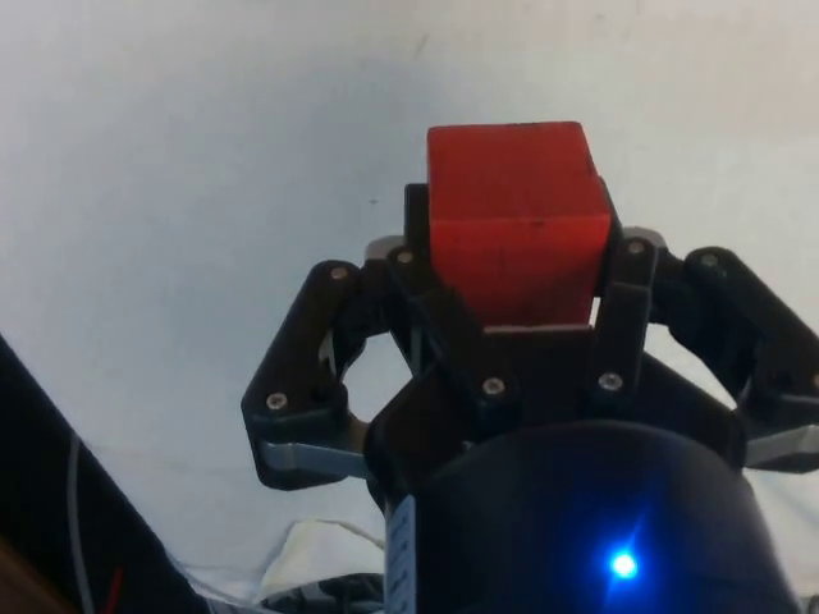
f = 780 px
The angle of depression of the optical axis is 45°.
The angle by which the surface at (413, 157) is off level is 0°.
